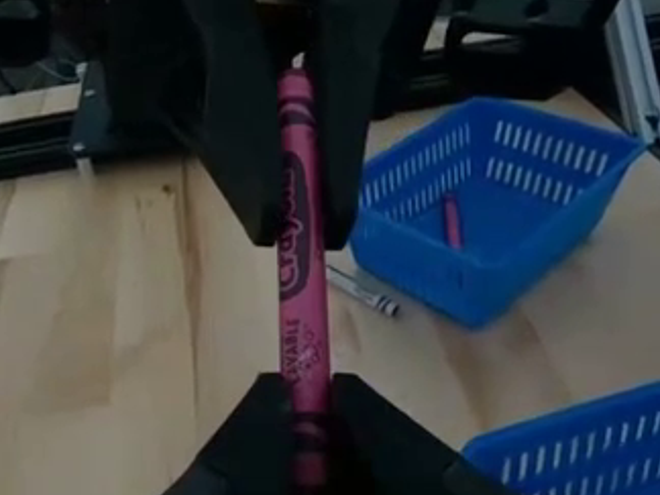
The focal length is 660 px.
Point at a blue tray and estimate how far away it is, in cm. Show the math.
Location: (532, 166)
Endpoints: (399, 143), (571, 247)
Size in pixels = √((571 - 399)² + (247 - 143)²) = 201 px
Real size ≈ 11.7 cm
Distance = focal length · real size / size in pixels = 660 · 11.7 / 201 = 38.4 cm
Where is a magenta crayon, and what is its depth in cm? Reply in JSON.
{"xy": [300, 245], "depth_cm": 11.2}
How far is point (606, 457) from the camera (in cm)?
25.4
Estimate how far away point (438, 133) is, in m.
0.424
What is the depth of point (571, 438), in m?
0.245
